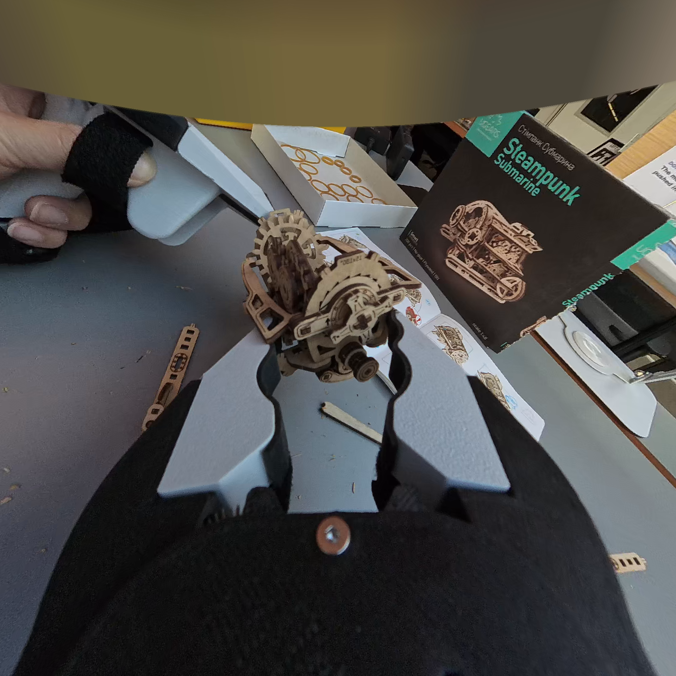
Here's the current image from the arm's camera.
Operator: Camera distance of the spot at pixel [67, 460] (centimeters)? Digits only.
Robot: 12.8
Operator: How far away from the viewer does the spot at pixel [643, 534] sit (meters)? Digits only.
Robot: 0.254
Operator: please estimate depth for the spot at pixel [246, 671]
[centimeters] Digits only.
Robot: 3.7
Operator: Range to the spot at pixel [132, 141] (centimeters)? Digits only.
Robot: 13.2
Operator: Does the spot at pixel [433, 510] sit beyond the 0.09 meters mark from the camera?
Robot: No.
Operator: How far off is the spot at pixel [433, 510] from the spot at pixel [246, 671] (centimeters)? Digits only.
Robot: 4.6
